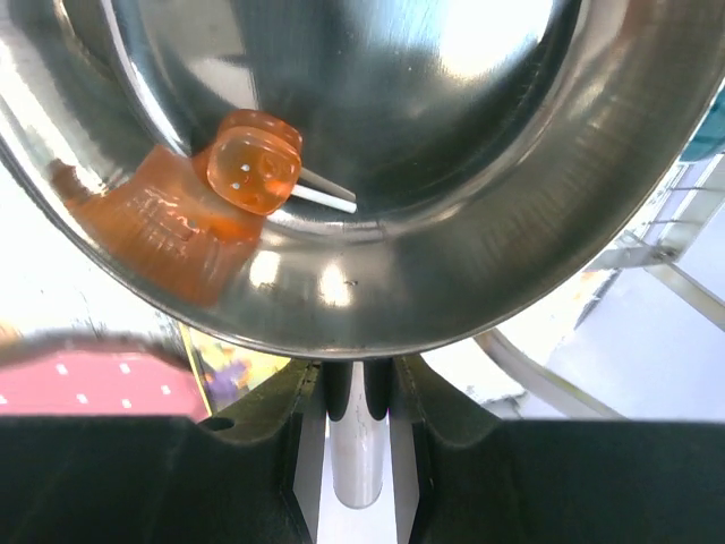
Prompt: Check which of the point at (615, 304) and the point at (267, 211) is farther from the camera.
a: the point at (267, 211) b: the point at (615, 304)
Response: b

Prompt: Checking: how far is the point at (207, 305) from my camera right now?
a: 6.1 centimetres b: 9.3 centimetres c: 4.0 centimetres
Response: b

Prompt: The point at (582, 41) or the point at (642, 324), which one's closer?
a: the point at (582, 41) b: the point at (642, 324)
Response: a

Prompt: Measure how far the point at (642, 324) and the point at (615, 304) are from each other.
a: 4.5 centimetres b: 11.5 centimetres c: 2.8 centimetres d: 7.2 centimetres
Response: a

